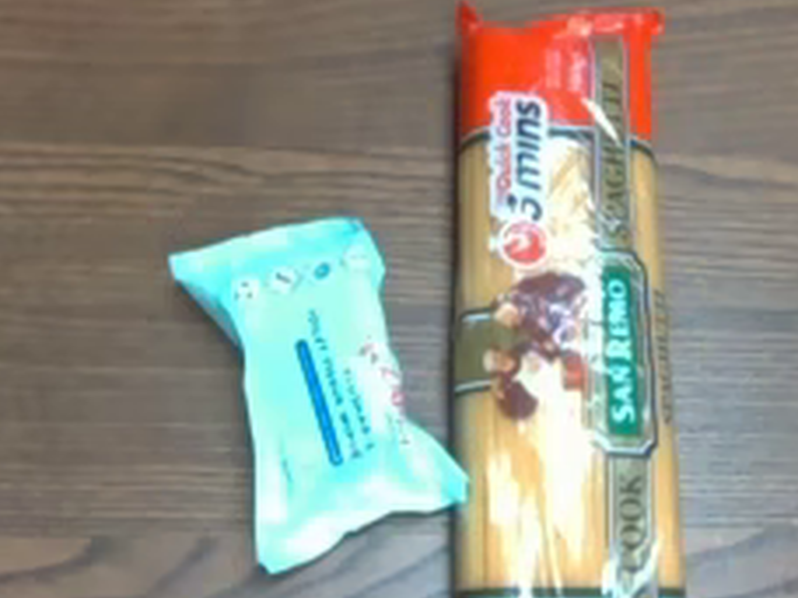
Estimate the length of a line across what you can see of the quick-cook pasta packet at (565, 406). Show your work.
Physical size ≈ 8.1 cm
Opposite edges: (457, 408), (670, 406)
Apparent size = sqrt((670 - 457)^2 + (408 - 406)^2) = 213 px
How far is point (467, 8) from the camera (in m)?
0.492
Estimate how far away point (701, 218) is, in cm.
49.6
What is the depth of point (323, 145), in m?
0.488
